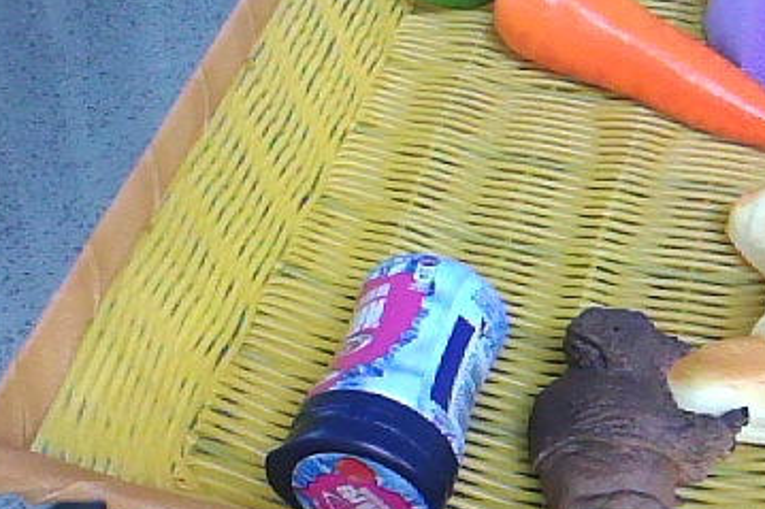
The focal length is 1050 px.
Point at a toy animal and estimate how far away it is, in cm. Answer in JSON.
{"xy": [629, 429], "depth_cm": 29.9}
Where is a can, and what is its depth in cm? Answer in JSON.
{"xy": [403, 382], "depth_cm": 28.3}
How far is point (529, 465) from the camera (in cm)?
32.1
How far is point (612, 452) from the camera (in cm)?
29.7
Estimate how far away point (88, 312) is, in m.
0.28
